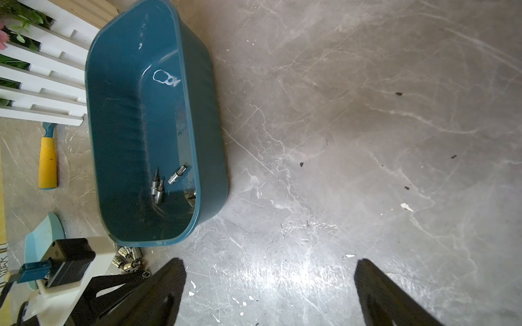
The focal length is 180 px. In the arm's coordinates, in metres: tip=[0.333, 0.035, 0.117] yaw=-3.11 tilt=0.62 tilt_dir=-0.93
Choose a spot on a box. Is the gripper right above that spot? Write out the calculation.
Box: at (147, 126)
Where the gripper would land: (305, 216)
Offset right in the image ≈ -0.243 m
Offset up in the image ≈ 0.110 m
Image right, in the arm's axes = (cos(yaw), sin(yaw)) = (cos(-3.11), sin(-3.11)) = (-1.000, -0.032)
Image up, in the arm's axes = (-sin(yaw), cos(yaw)) = (0.032, -1.000)
Move = offset right * image right + offset up * image up = -0.243 * (-1.000, -0.032) + 0.110 * (0.032, -1.000) = (0.247, -0.102) m
New position = tip + move = (0.333, 0.035) + (0.247, -0.102) = (0.580, -0.067) m
Distance to move = sqrt(0.247^2 + (-0.102)^2) = 0.267 m
Lined up (within 0.02 m)? 0.267 >= 0.02, so no
